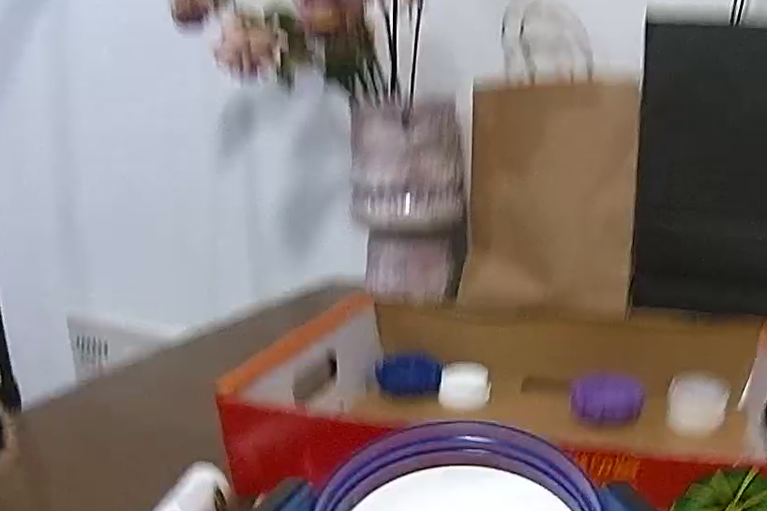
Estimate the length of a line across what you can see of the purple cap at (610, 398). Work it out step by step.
Real size: about 5.5 cm
Edges: (570, 398), (644, 398)
Size in pixels = 644 - 570 = 74 px
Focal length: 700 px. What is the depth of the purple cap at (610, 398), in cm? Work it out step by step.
Distance = focal length * real size / size in pixels = 700 * 5.5 / 74 = 52.0 cm
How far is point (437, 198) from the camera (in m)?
0.770
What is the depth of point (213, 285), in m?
1.108
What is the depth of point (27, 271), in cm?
140.2
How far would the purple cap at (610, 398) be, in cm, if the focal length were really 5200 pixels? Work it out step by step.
Distance = focal length * real size / size in pixels = 5200 * 5.5 / 74 = 386.5 cm
